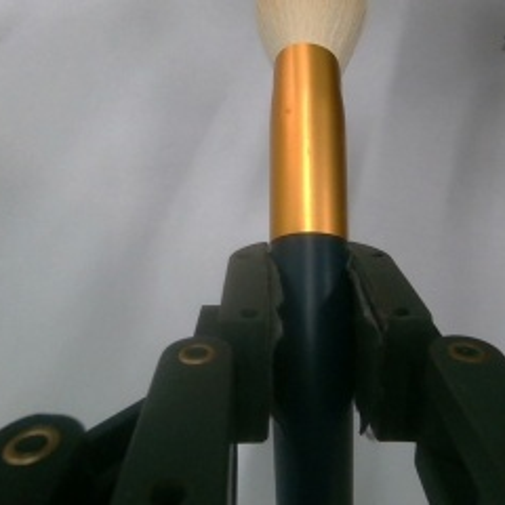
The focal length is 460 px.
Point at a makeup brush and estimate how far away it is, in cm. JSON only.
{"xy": [310, 28], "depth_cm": 9.1}
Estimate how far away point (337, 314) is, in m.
0.08
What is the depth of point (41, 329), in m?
0.16
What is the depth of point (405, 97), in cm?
23.2
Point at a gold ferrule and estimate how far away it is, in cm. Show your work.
Pixel: (308, 142)
Endpoints: (272, 140), (344, 140)
Size in pixels = 344 - 272 = 72 px
True size ≈ 1.4 cm
Depth = focal length · true size / size in pixels = 460 · 1.4 / 72 = 8.9 cm
